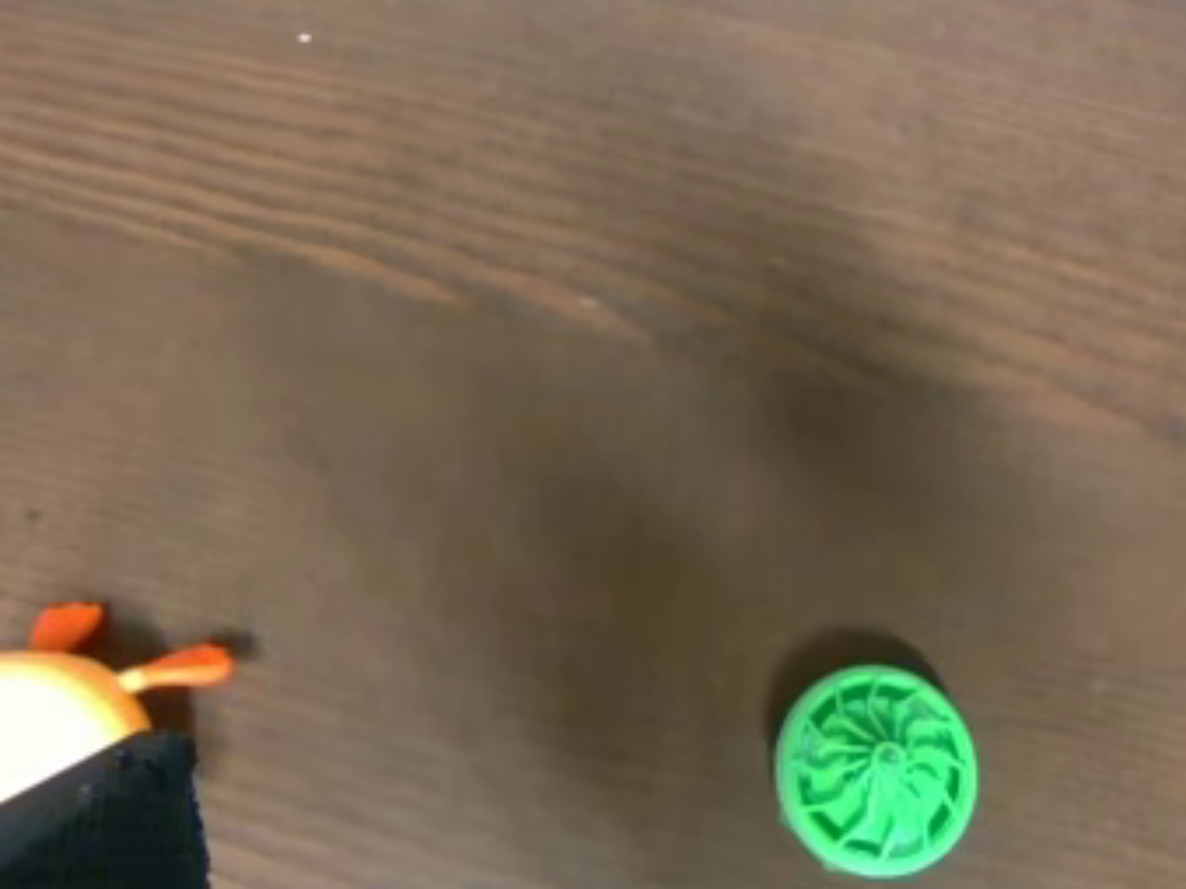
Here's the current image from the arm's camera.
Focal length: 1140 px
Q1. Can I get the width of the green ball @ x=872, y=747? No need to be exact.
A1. ~0.05 metres

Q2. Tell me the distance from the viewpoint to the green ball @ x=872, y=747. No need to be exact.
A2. ~0.29 metres

